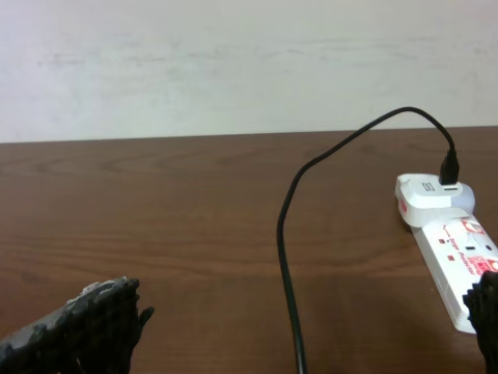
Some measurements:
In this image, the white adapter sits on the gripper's right.
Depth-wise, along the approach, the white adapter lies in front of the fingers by 0.175 meters.
